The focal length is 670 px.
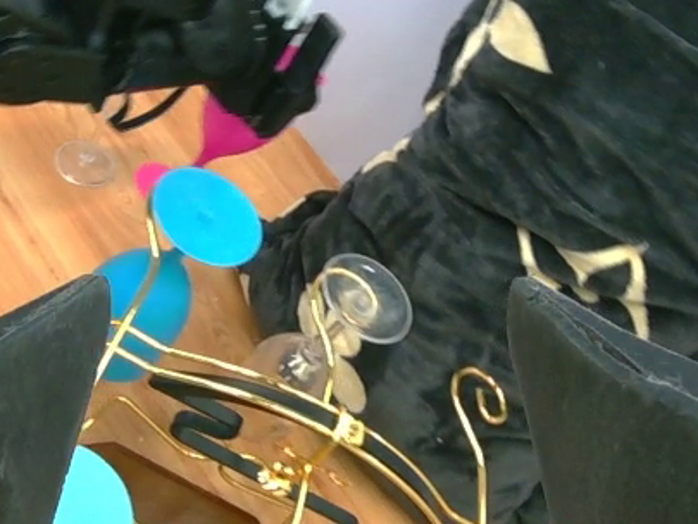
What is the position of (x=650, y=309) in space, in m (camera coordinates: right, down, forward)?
(0.235, 0.036, 0.532)

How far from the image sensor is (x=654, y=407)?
0.09 metres

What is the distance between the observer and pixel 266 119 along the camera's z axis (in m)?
0.47

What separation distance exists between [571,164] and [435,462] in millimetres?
296

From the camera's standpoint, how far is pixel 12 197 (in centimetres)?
68.1

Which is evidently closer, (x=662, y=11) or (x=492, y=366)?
(x=662, y=11)

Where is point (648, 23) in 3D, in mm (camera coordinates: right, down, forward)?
(213, -169, 465)

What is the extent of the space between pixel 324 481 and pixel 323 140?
1.637 feet

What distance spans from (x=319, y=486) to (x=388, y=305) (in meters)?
0.29

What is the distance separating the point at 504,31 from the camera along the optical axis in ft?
1.77

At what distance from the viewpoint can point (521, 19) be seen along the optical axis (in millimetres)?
525

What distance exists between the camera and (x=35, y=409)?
11.5cm

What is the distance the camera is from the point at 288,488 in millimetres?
423

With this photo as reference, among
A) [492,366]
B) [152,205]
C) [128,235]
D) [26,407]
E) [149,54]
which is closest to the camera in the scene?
[26,407]

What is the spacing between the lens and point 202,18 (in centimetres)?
35.5

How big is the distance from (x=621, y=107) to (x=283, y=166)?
54.8 cm

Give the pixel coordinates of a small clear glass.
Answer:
[85, 162]

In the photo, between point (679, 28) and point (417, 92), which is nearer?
point (679, 28)
